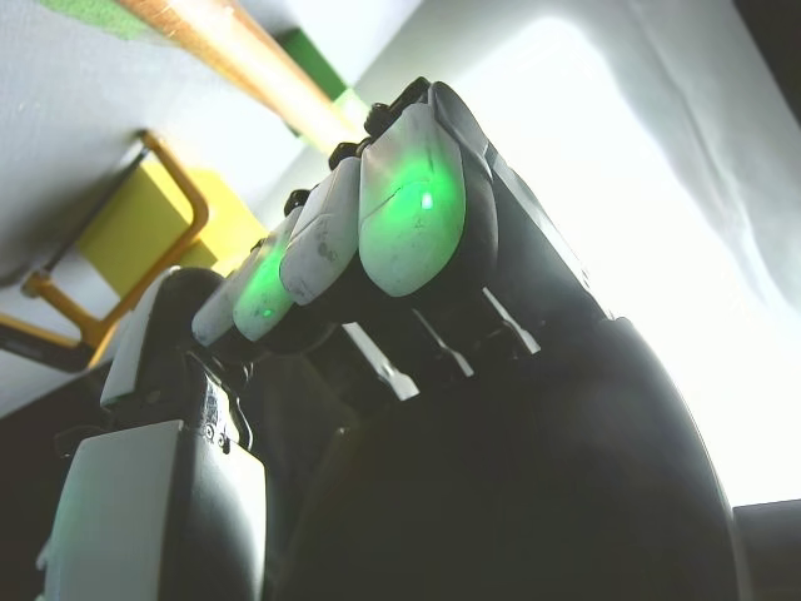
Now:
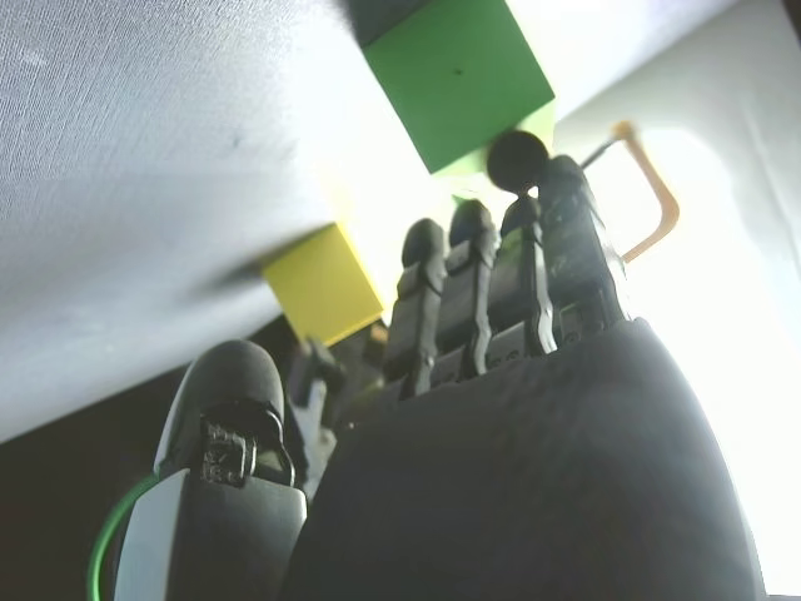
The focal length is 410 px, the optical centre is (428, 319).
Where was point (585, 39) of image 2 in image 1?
out of view
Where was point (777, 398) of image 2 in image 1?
[707, 288]
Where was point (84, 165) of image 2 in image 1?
out of view
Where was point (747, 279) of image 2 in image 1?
[650, 162]
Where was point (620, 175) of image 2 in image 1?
[493, 70]
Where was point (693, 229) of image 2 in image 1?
[583, 117]
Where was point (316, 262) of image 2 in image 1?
[128, 219]
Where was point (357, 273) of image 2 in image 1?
[178, 222]
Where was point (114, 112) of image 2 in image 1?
out of view
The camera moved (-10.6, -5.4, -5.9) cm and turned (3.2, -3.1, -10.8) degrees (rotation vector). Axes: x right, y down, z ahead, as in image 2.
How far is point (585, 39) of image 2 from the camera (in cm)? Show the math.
Same point in image 1: out of view, so can't triangulate
Depth by eye: about 32.5 cm
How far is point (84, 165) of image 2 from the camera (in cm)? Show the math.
Same point in image 1: out of view, so can't triangulate
Depth by eye: about 15.9 cm
